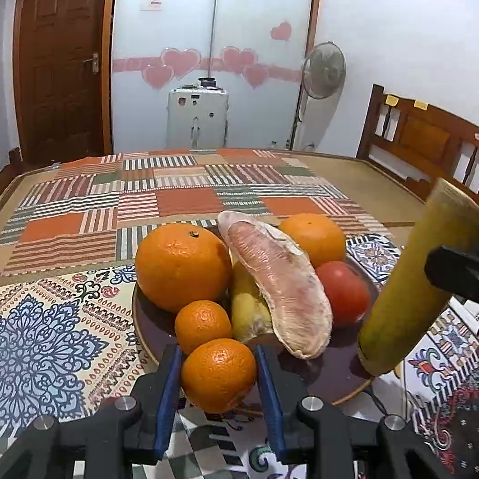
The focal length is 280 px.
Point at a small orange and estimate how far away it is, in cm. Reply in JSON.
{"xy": [218, 374], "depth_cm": 10.2}
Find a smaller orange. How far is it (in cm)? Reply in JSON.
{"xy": [203, 326], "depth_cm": 15.2}
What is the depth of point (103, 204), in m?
0.726
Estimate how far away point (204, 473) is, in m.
0.125
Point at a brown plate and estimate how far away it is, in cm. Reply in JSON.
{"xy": [337, 378], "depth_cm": 15.7}
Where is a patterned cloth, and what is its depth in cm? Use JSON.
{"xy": [26, 351], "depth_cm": 17.2}
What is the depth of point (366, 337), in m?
0.140
